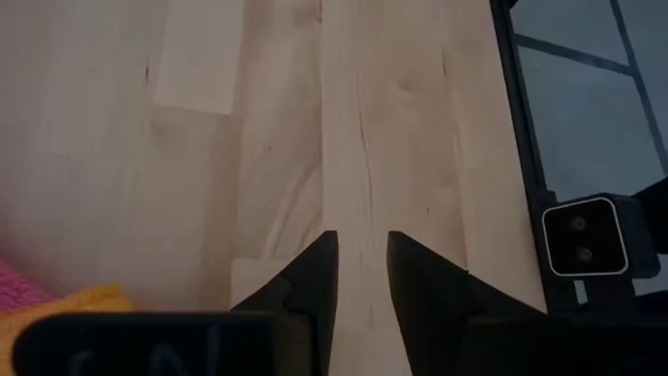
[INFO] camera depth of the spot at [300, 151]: 7.6 inches
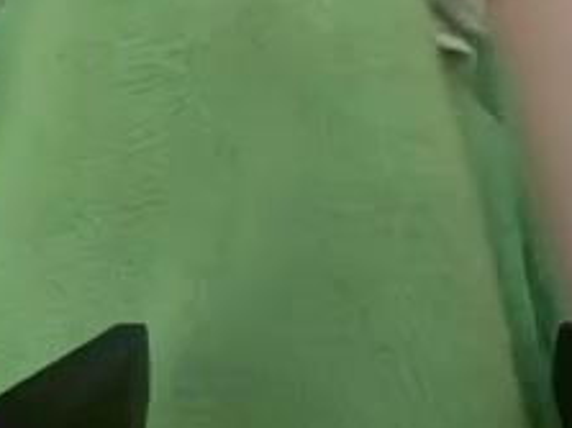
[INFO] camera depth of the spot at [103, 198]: 6.0 inches
